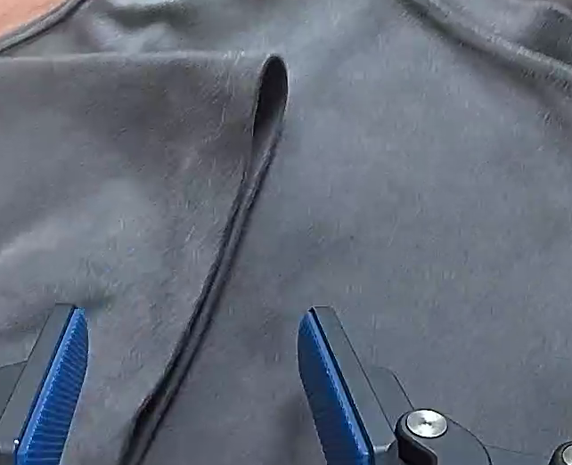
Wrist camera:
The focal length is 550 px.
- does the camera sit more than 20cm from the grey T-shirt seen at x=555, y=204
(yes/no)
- no
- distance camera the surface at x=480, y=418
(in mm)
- 125mm
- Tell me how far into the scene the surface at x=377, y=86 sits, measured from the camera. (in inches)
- 6.3in
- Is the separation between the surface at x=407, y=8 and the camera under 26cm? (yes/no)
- yes
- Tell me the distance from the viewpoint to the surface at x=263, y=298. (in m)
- 0.151m
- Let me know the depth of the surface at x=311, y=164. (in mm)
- 158mm
